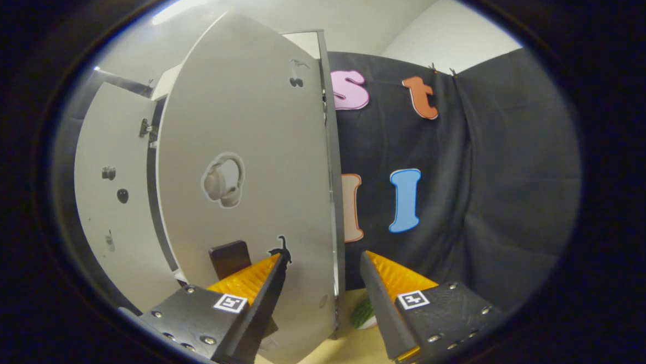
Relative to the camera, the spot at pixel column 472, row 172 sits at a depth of 730mm.
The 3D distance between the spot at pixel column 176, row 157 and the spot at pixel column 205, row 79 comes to 71mm.
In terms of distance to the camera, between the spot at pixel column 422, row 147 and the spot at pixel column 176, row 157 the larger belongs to the spot at pixel column 422, row 147.
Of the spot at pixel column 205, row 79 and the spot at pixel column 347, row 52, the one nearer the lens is the spot at pixel column 205, row 79.
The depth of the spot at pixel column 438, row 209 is 738mm.
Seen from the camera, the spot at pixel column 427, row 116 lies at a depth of 692mm.
